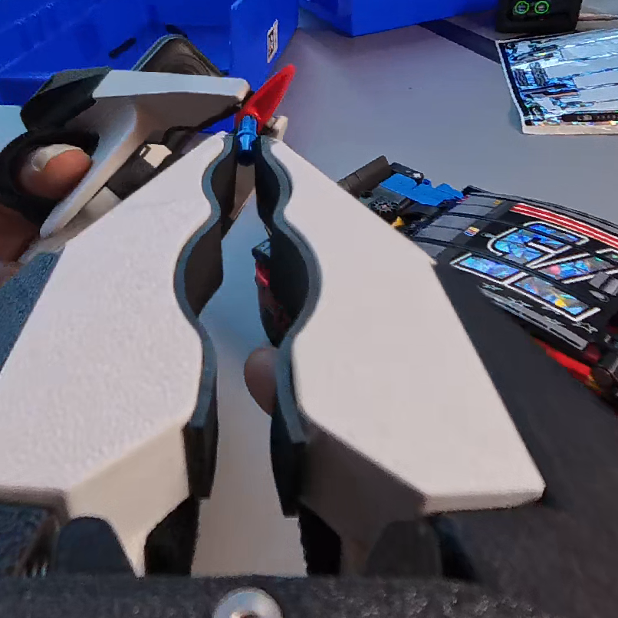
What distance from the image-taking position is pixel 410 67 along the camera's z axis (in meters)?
0.551

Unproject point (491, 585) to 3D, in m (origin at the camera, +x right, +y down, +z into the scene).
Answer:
(0.016, 0.024, 0.063)

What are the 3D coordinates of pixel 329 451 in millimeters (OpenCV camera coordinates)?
(2, 15, 74)

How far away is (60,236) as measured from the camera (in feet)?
0.600

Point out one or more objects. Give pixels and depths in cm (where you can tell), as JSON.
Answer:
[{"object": "short blue pin", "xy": [244, 152]}, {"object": "grey table", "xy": [432, 114], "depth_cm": 47.9}]

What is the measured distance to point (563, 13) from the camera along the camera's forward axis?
23.00 inches

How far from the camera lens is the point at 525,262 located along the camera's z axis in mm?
238

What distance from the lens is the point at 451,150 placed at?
17.18 inches

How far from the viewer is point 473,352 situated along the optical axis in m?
0.084

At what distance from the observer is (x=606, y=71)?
49.2 cm

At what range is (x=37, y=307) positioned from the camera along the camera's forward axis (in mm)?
84
